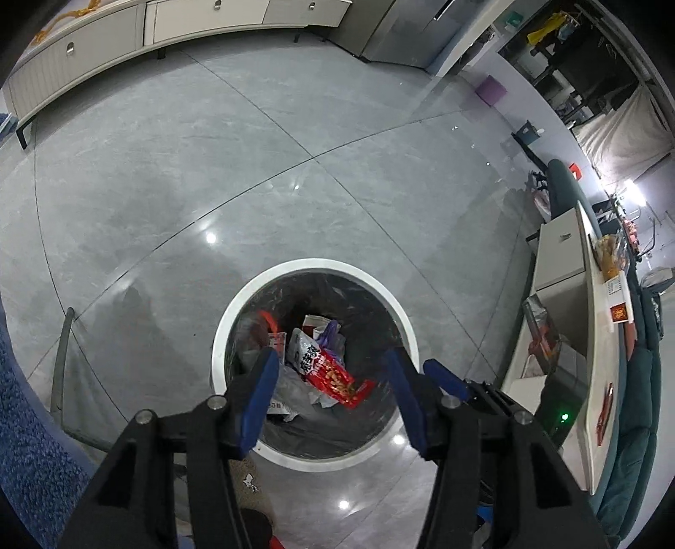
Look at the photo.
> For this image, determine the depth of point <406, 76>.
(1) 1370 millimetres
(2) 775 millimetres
(1) 1370 millimetres
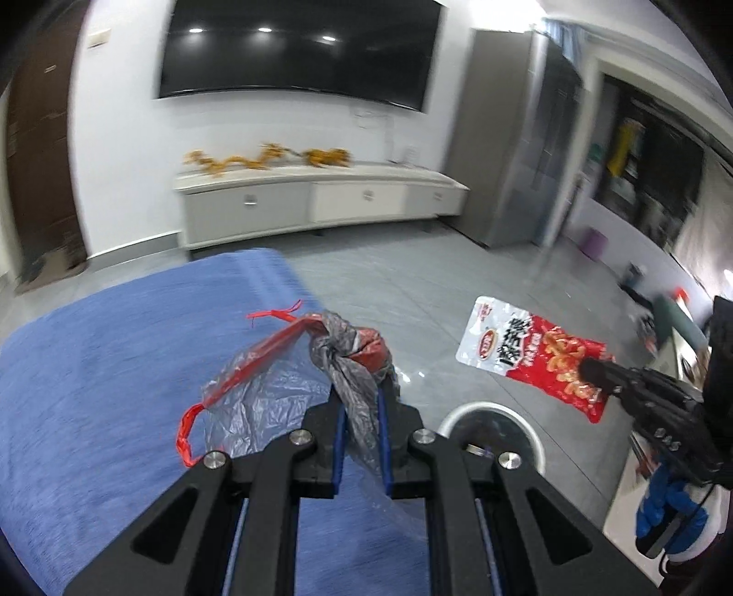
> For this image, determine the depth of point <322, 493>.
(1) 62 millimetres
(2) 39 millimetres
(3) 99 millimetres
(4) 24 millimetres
(1) 62 millimetres
